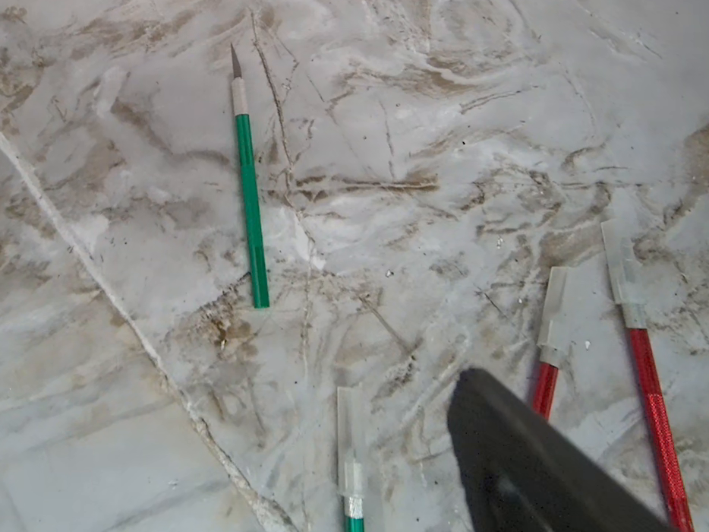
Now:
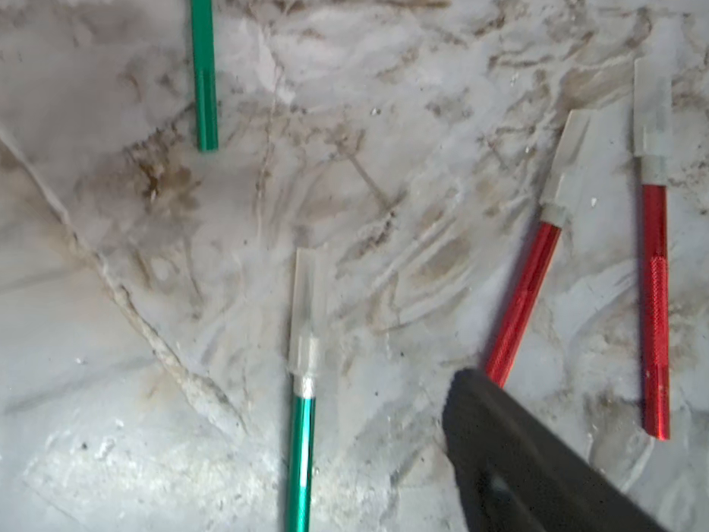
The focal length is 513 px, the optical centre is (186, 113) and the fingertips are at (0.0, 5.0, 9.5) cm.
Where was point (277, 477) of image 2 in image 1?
out of view
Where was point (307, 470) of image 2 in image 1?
out of view
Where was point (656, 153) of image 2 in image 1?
[631, 301]
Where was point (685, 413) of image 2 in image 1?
out of view
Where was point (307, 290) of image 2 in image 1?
[348, 423]
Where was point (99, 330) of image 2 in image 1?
[186, 456]
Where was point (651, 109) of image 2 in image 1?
[619, 263]
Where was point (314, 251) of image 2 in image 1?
[352, 389]
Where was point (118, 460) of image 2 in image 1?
out of view
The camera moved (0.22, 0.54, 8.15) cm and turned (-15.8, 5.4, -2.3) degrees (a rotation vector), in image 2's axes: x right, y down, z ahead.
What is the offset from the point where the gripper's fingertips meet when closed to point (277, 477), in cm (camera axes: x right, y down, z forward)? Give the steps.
Match in image 1: out of view, so can't triangulate
Depth ≈ 18.4 cm
Right of the camera ≈ 3.3 cm
Down from the camera ≈ 12.2 cm
Offset = (right, down, depth) − fingertips = (3.3, 12.2, 18.4) − (0.0, 5.0, 9.5) = (3.3, 7.2, 8.9) cm
Is that point where the fingertips would close? no
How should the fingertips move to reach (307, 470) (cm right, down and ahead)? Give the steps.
Match in image 1: out of view, so can't triangulate
Depth ≈ 18.0 cm
Right of the camera ≈ 4.3 cm
Down from the camera ≈ 11.7 cm
Offset = (right, down, depth) − fingertips = (4.3, 11.7, 18.0) − (0.0, 5.0, 9.5) = (4.3, 6.7, 8.5) cm
Is that point where the fingertips would close? no
